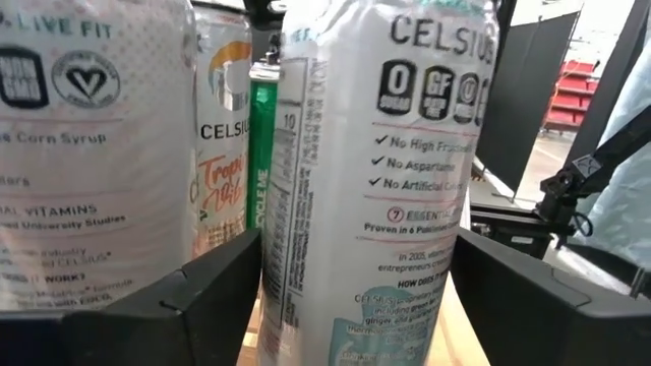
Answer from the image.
If x-coordinates increased from the right edge toward the left edge, would the green can at pixel [265, 71] have a higher x-coordinate than the white can at pixel [388, 61]?
[A] yes
[B] no
Answer: [A]
If the wrist camera were rolled a full turn about its viewing axis before the shot, which side of the white can at pixel [388, 61] would the green can at pixel [265, 71] appear on, right or left?
[A] right
[B] left
Answer: [B]
